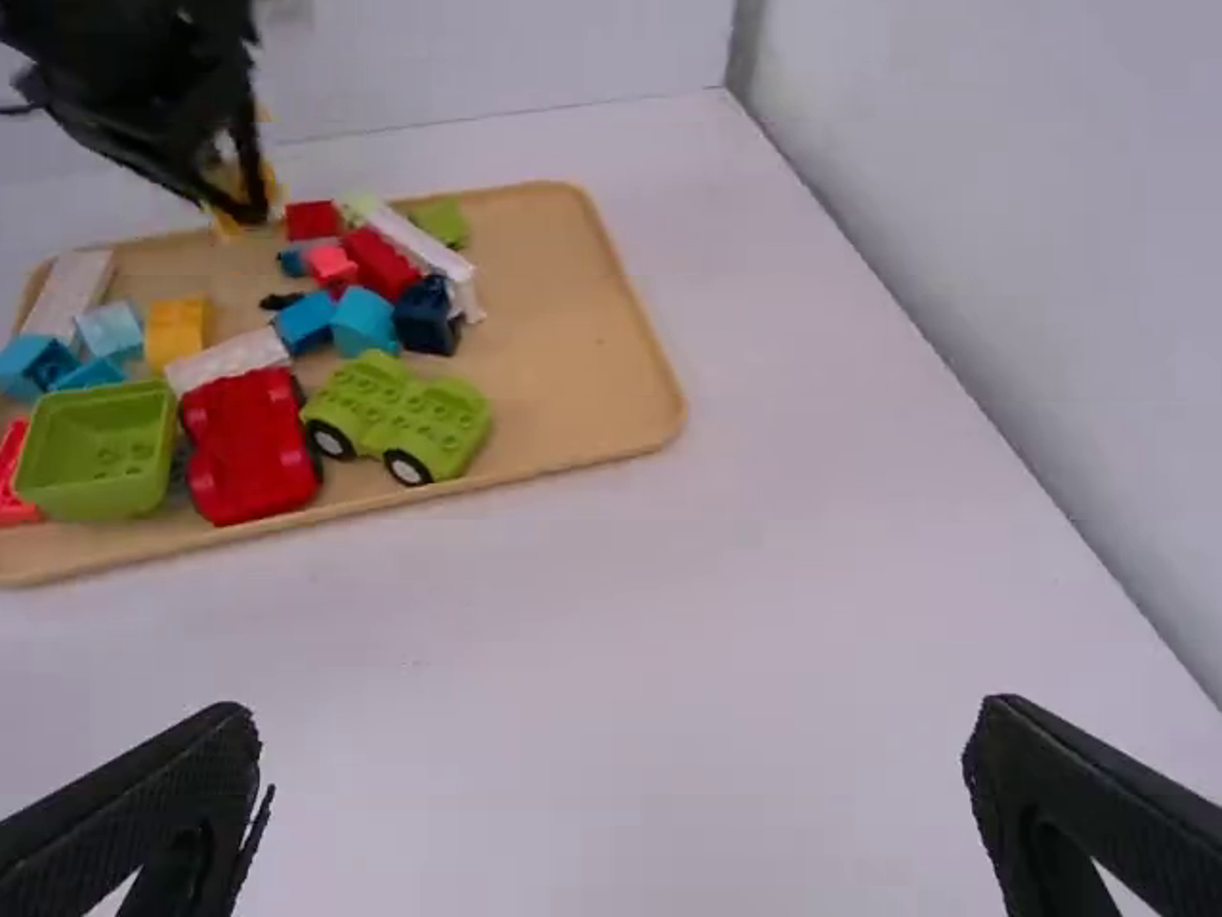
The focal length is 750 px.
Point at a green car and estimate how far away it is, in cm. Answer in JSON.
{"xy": [426, 428], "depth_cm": 39.7}
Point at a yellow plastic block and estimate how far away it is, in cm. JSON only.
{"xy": [176, 323], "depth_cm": 44.6}
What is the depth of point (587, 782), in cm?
31.5
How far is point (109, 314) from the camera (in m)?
0.450
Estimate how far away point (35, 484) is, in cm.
35.1
